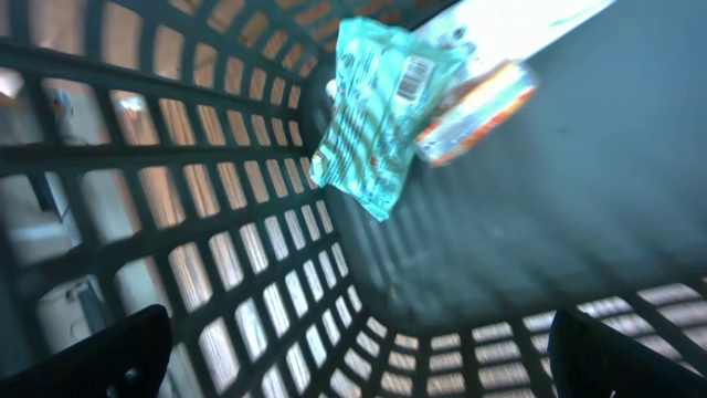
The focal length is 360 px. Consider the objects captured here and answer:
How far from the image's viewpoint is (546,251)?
25.8 centimetres

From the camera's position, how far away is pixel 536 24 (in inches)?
8.56

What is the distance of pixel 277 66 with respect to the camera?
0.238 m

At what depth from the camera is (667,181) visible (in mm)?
235

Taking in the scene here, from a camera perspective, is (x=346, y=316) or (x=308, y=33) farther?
(x=346, y=316)

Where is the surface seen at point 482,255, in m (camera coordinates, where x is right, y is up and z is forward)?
(0.096, -0.042, 0.270)

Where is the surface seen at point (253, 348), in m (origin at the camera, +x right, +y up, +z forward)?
(-0.047, -0.069, 0.166)

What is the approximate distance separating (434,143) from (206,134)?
0.130 meters

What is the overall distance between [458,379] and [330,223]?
5.40 inches

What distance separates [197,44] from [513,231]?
235 mm

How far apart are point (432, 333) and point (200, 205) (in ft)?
0.650

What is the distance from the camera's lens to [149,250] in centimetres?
13.4

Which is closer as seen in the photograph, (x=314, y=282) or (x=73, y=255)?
(x=73, y=255)

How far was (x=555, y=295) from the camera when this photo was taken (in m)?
0.258

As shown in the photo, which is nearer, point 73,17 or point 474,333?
point 73,17

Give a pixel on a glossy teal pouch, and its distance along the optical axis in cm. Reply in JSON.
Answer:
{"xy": [376, 111], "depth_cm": 23.4}

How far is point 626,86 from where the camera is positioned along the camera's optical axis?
0.236 m

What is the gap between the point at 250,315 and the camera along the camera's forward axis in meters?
0.171
